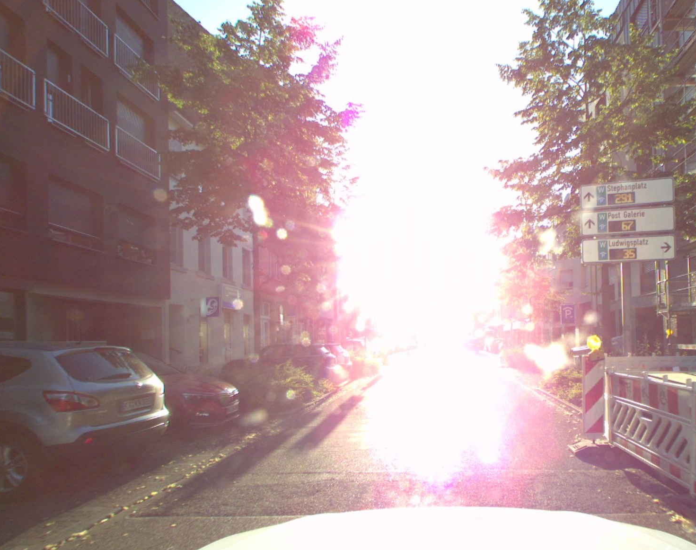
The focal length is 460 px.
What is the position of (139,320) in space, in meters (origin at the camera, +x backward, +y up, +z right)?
(-18.53, -1.79, -7.32)

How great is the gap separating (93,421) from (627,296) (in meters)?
23.9

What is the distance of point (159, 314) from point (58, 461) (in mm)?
13950

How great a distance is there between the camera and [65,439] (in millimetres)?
5139

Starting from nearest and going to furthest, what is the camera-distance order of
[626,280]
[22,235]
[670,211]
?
[670,211] → [22,235] → [626,280]

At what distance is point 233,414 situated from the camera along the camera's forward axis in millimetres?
8491

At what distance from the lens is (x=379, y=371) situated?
21124mm

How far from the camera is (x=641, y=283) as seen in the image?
2031cm

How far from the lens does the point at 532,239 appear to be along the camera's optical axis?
12.0m

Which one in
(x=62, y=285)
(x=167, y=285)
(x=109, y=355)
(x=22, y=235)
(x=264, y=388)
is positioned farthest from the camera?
(x=167, y=285)

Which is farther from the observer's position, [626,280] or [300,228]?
[626,280]

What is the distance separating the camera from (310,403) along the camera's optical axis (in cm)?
1103

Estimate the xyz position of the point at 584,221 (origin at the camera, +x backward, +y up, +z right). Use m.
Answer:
(-8.94, 1.11, 4.91)

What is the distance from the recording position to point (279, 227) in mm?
13160

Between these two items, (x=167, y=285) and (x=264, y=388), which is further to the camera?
(x=167, y=285)

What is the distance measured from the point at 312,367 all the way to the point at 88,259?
7.07 m

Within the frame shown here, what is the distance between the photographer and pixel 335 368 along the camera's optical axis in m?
16.1

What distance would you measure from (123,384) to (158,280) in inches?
514

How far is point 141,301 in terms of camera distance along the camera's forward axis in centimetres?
1747

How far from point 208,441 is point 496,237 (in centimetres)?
875

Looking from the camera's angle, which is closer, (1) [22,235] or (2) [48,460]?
(2) [48,460]

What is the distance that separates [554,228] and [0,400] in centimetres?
1300

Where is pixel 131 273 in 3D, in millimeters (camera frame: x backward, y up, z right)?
(-16796, -90, -6793)
